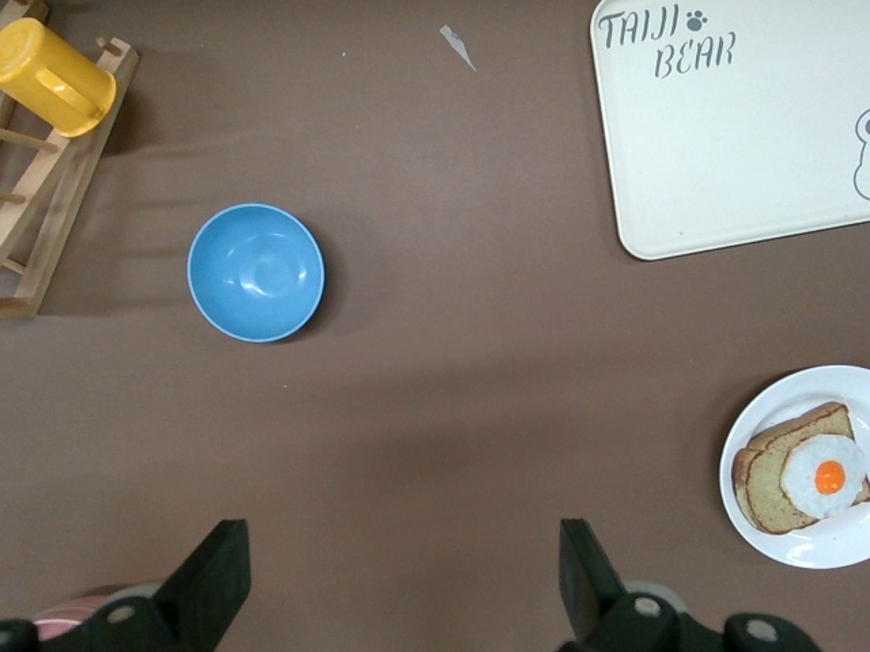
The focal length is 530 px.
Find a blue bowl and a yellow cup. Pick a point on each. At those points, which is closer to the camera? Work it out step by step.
Blue bowl: at (254, 264), depth ≈ 55.0 cm
Yellow cup: at (46, 75), depth ≈ 44.8 cm
Compare the depths: 44.8 < 55.0
Closer: yellow cup
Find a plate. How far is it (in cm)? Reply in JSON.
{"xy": [835, 542], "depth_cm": 55.4}
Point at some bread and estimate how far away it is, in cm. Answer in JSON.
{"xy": [756, 472], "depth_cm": 52.2}
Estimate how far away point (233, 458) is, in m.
0.585
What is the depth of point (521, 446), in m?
0.572
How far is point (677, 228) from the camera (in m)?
0.541
